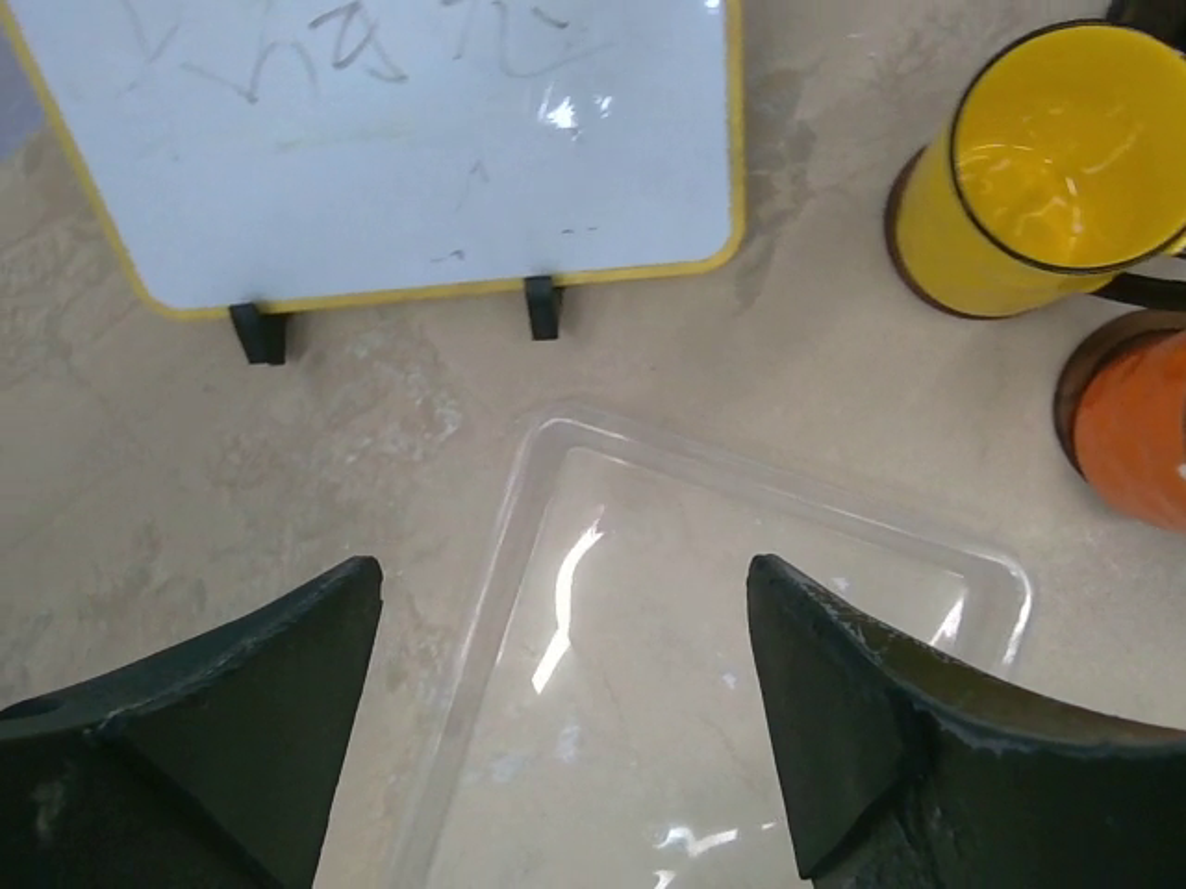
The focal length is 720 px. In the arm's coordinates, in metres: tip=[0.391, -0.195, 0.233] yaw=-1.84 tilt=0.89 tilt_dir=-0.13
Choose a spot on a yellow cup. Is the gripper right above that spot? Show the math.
Yellow cup: pixel (1051, 180)
Going straight down, the gripper lands at: (652, 522)
Offset right in the image ≈ 0.180 m
Offset up in the image ≈ 0.155 m
Image right, in the arm's axes = (cos(yaw), sin(yaw)) = (cos(-1.84), sin(-1.84)) = (-0.266, -0.964)
Image up, in the arm's axes = (-sin(yaw), cos(yaw)) = (0.964, -0.266)
Move = offset right × image right + offset up × image up = 0.180 × (-0.266, -0.964) + 0.155 × (0.964, -0.266) = (0.102, -0.215) m
Goal = tip + move = (0.391, -0.195) + (0.102, -0.215) = (0.493, -0.410) m
Distance to move = √(0.102² + (-0.215)²) = 0.238 m
Lined up (within 0.02 m)? 0.238 ≥ 0.02, so no
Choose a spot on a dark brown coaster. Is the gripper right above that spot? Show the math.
Dark brown coaster: pixel (1138, 328)
Going straight down, the gripper lands at: (652, 522)
Offset right in the image ≈ 0.220 m
Offset up in the image ≈ 0.090 m
Image right, in the arm's axes = (cos(yaw), sin(yaw)) = (cos(-1.84), sin(-1.84)) = (-0.266, -0.964)
Image up, in the arm's axes = (-sin(yaw), cos(yaw)) = (0.964, -0.266)
Move = offset right × image right + offset up × image up = 0.220 × (-0.266, -0.964) + 0.090 × (0.964, -0.266) = (0.028, -0.236) m
Goal = tip + move = (0.391, -0.195) + (0.028, -0.236) = (0.419, -0.431) m
Distance to move = √(0.028² + (-0.236)²) = 0.238 m
Lined up (within 0.02 m)? 0.238 ≥ 0.02, so no
